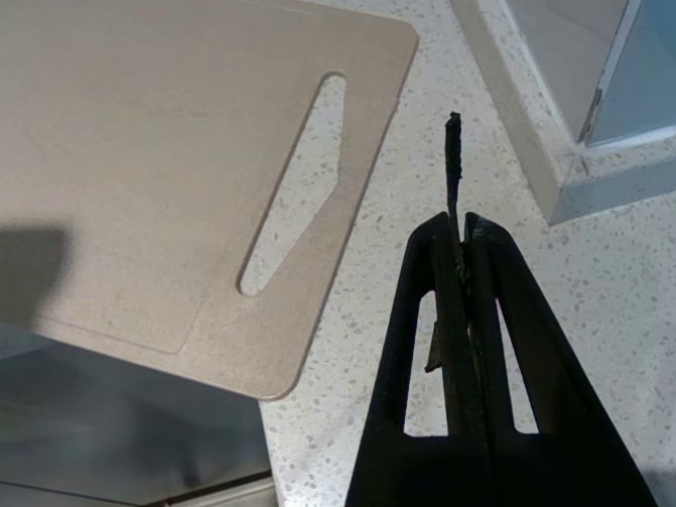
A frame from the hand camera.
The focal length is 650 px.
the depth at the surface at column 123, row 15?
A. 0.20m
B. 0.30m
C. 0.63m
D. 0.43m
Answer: D. 0.43m
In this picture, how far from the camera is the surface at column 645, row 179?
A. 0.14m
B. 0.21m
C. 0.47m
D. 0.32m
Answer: D. 0.32m
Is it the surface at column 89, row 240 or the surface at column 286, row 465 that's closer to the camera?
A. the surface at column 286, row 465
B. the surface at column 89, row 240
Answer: A. the surface at column 286, row 465
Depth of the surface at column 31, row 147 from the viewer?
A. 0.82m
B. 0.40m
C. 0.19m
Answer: B. 0.40m
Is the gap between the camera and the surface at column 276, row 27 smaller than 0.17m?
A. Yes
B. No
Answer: B. No
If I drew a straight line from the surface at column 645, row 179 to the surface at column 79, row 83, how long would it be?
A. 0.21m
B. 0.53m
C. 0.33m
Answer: C. 0.33m
